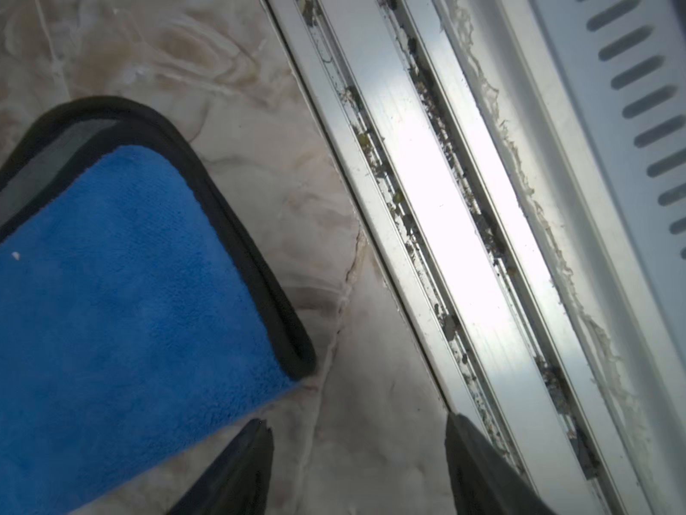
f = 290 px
is the surface at (98,394) nearer to camera compared to the surface at (308,166)
(Y/N)
N.

is the shiny metal rail near (442,222) nearer to camera compared to the surface at (45,187)
(Y/N)
Y.

is the surface at (92,116) nearer to camera compared to the surface at (600,238)
(Y/N)
N.

How far does the camera sit from the surface at (201,319)? Tell me briefly.
The depth of the surface at (201,319) is 14 centimetres.

